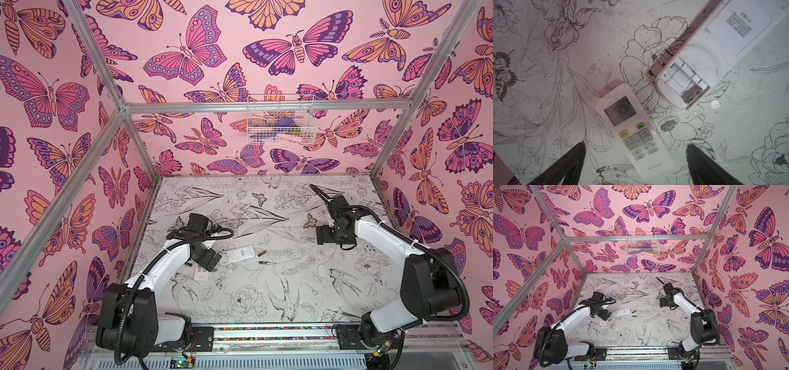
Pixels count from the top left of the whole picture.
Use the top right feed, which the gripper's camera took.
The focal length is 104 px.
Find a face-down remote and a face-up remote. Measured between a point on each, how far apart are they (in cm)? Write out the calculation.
Face-down remote: at (709, 53), depth: about 11.0 cm
Face-up remote: at (633, 136), depth: about 14.5 cm
Difference in the image plane: about 12.6 cm
Depth difference = 14.5 - 11.0 = 3.5 cm
Distance = sqrt(difference in the image plane^2 + depth difference^2) = sqrt(12.6^2 + 3.5^2) = 13.1 cm
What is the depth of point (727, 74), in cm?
12.7
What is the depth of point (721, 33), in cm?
10.6
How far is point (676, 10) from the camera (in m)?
0.122
